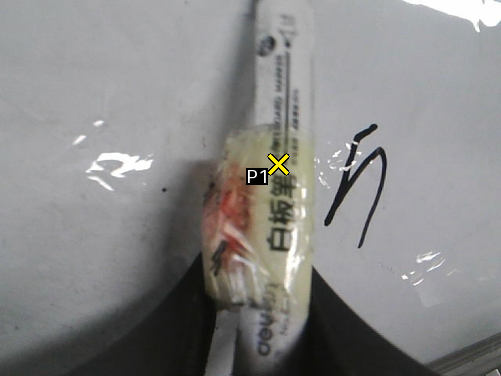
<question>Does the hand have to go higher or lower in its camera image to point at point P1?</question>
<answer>Up.</answer>
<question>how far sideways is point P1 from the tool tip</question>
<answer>Right by 0.6 cm.</answer>
